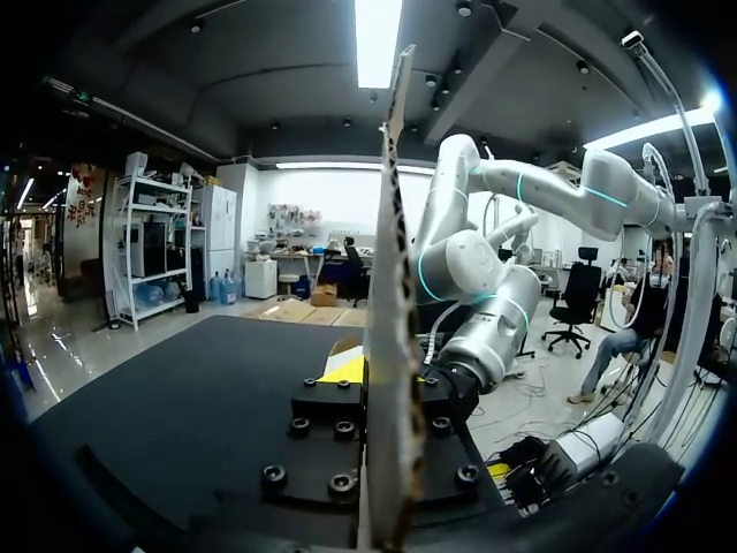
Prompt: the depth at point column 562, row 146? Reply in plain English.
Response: That's 10.8 feet.

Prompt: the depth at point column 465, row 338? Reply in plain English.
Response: That's 1.0 feet.

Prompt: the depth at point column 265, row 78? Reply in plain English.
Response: That's 8.0 feet.

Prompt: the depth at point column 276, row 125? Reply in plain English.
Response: That's 13.0 feet.

